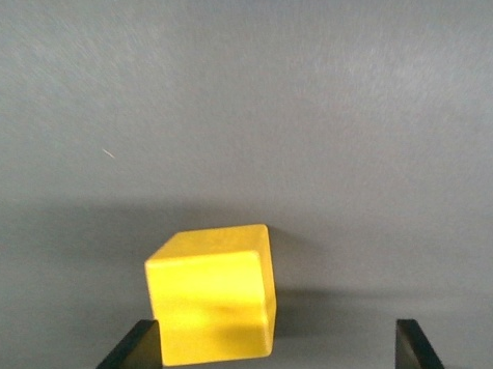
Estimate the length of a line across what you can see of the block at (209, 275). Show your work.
Actual span: about 6.7 cm
Edge pixels: (205, 229), (219, 361)
Span in the image = sqrt((219 - 205)^2 + (361 - 229)^2) = 133 px
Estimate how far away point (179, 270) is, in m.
0.166
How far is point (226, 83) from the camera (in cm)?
21.0
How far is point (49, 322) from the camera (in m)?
0.226
